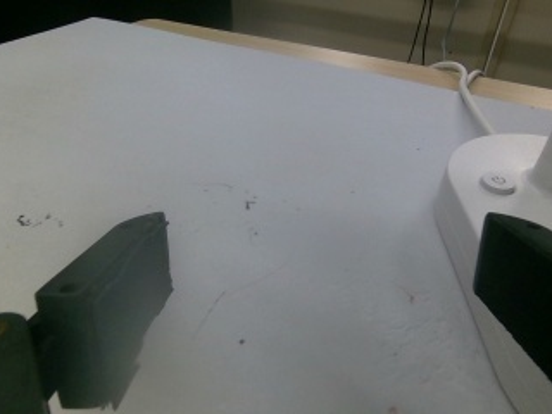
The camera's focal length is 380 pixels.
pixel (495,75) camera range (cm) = 122.6
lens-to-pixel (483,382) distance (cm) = 13.5
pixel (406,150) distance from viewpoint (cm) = 25.7
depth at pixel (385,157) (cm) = 25.2
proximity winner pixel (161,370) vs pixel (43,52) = pixel (161,370)
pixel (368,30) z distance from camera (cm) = 135.3
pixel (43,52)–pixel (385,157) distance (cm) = 44.3
